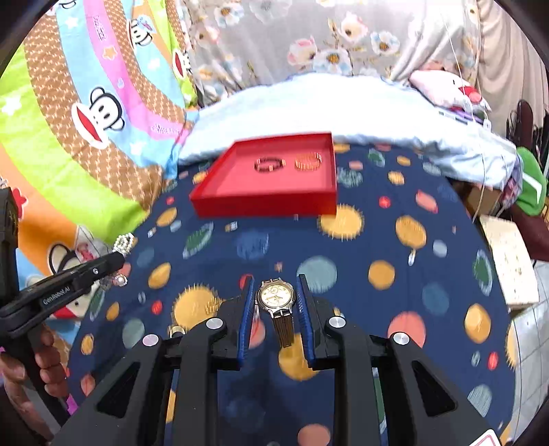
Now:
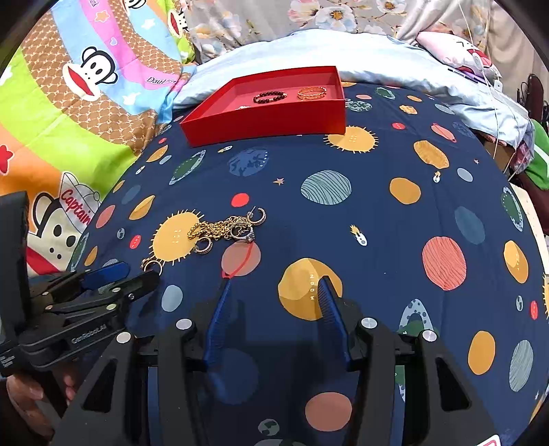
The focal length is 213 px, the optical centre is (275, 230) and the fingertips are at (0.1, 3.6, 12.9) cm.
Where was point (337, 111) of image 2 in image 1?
[329, 197]
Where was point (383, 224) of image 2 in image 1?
[360, 307]
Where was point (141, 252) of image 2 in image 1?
[164, 318]
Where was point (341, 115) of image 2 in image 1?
[334, 198]
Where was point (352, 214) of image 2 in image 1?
[336, 300]
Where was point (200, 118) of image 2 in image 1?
[209, 196]
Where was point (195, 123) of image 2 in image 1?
[204, 200]
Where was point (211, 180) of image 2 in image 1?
[221, 260]
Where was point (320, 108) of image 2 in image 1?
[314, 197]
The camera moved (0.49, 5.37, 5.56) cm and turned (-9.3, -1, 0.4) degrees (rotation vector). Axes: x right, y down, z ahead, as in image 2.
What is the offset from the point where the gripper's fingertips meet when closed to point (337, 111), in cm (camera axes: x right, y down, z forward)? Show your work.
Match in image 1: (329, 197)
Lens distortion: too large to triangulate
Depth ≈ 22.1 cm
Right of the camera ≈ 7.4 cm
Down from the camera ≈ -14.5 cm
From the fingertips = (right, down, depth) - fingertips = (7.4, -14.5, 22.1) - (0.1, 3.6, 12.9) = (7.3, -18.1, 9.2) cm
Between the fingers? no
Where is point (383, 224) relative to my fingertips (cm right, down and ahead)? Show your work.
Match in image 1: (360, 307)
Lens distortion: too large to triangulate
Depth ≈ 16.4 cm
Right of the camera ≈ 9.1 cm
Down from the camera ≈ -0.6 cm
From the fingertips = (right, down, depth) - fingertips = (9.1, -0.6, 16.4) - (0.1, 3.6, 12.9) = (9.0, -4.2, 3.5) cm
Between the fingers? no
